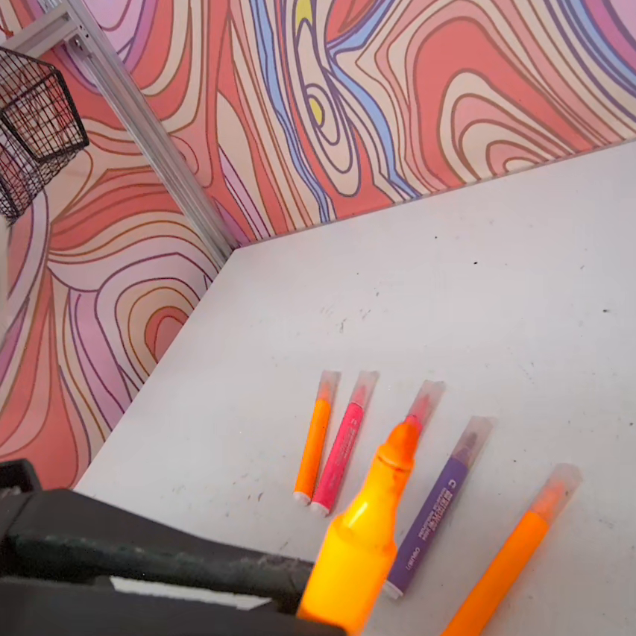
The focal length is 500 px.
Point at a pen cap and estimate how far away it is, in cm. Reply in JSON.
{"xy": [566, 476], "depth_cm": 32.2}
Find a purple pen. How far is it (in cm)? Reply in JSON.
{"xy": [446, 488], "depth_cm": 34.9}
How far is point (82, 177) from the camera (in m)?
0.71
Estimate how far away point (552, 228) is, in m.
0.48
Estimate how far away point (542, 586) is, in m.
0.29
